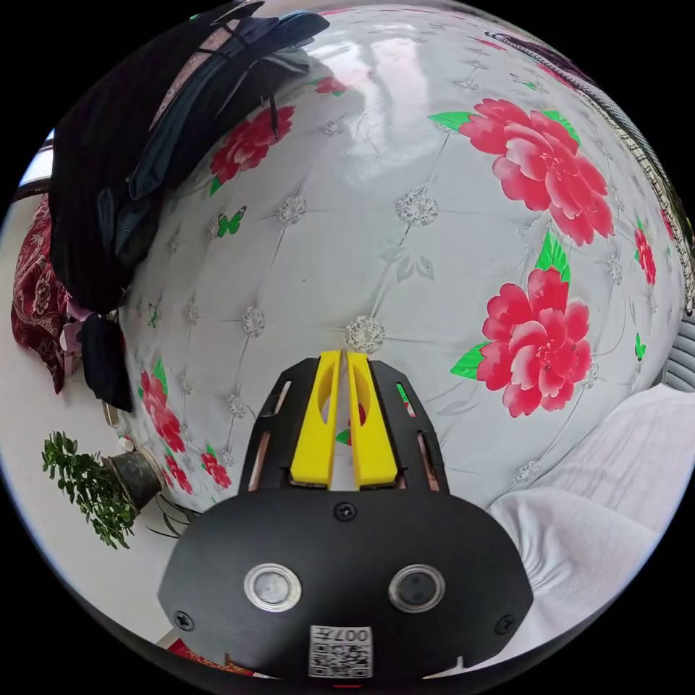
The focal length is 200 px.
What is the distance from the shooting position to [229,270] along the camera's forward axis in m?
0.18

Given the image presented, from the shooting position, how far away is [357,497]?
49 millimetres
